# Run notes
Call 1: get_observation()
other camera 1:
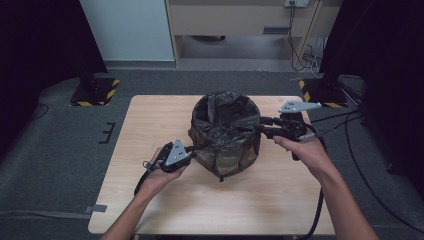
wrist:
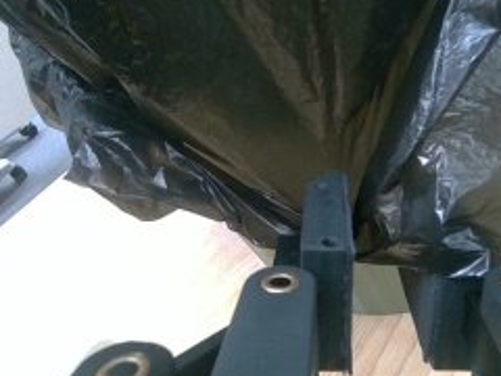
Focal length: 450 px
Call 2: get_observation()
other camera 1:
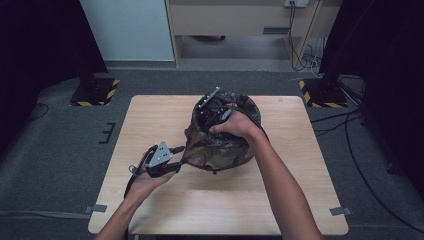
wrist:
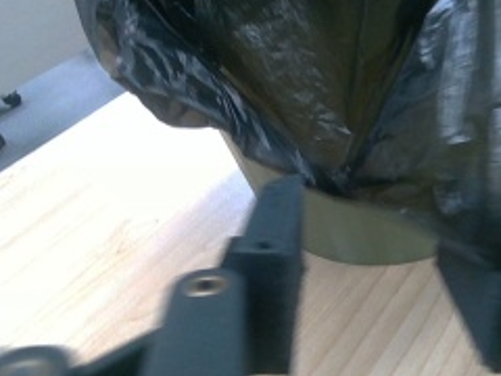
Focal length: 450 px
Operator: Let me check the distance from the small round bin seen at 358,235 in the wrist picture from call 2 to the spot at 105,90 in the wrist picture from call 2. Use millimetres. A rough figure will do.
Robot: 1964 mm.
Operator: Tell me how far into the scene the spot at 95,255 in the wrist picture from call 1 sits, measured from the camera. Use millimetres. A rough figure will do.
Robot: 325 mm.
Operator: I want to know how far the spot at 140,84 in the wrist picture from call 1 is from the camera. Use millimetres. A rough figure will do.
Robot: 107 mm.
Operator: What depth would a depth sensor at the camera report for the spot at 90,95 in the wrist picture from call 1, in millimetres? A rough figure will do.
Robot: 121 mm.
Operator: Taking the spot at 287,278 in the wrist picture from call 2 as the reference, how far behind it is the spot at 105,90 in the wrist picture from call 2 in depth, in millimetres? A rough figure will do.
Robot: 1941 mm.
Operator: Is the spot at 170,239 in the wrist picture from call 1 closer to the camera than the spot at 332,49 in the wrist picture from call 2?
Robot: No.
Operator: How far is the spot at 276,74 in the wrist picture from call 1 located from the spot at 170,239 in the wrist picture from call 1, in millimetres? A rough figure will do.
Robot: 214 mm.
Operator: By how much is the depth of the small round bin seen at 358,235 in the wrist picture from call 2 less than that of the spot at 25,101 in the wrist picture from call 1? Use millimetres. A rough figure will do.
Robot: 1183 mm.
